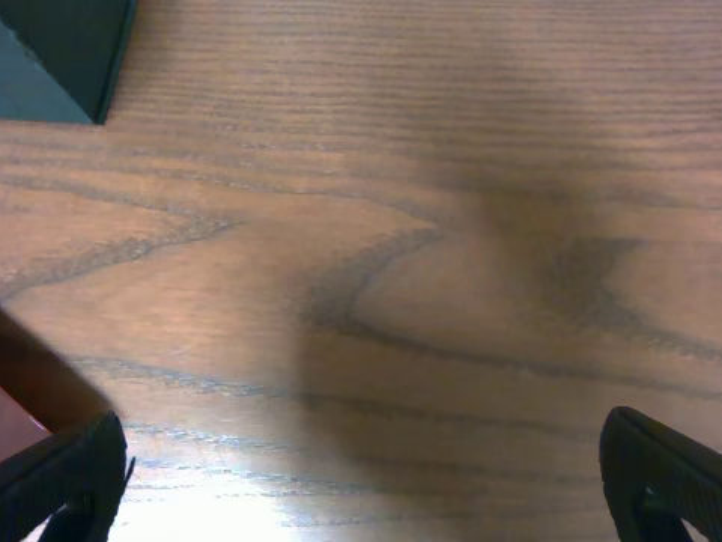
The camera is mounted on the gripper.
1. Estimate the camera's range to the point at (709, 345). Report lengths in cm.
18.3 cm
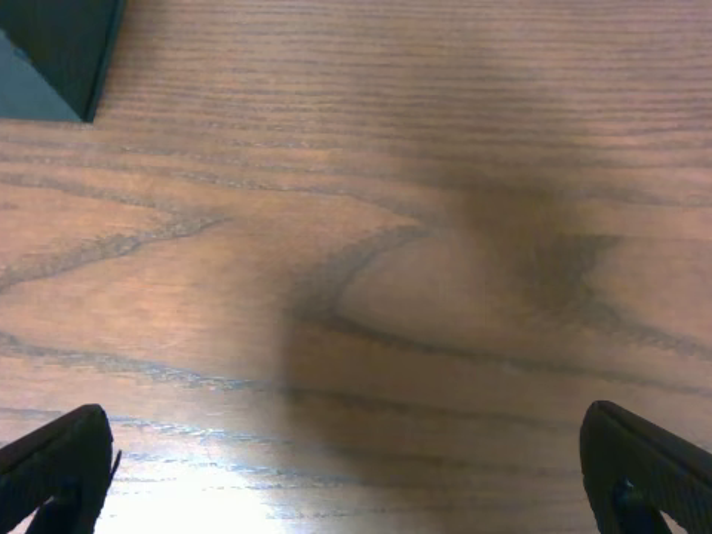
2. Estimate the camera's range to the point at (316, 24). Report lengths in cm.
22.1 cm
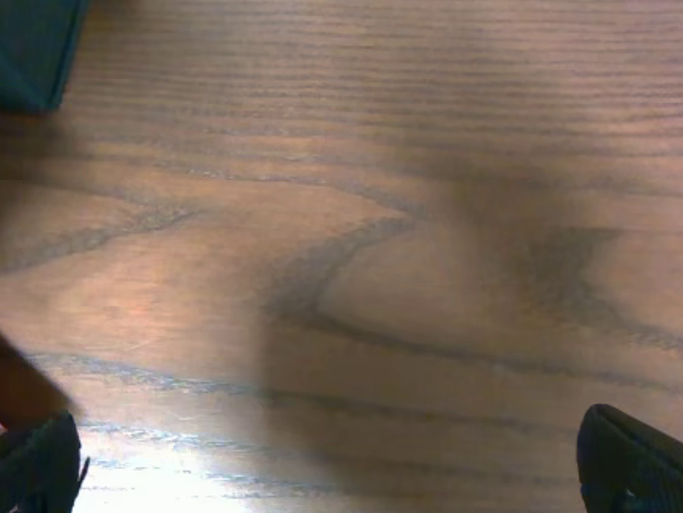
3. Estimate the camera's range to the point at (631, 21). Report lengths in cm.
22.6 cm
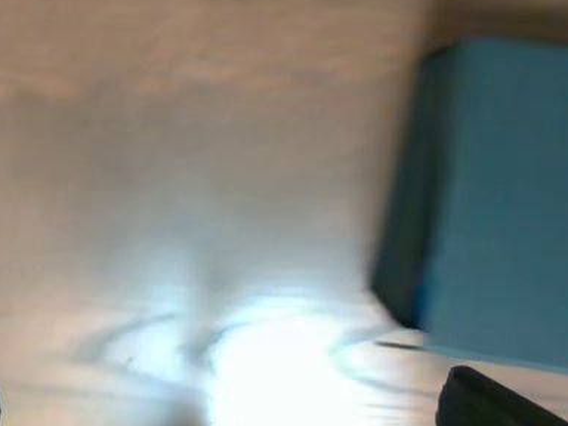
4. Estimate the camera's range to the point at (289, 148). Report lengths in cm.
37.5 cm
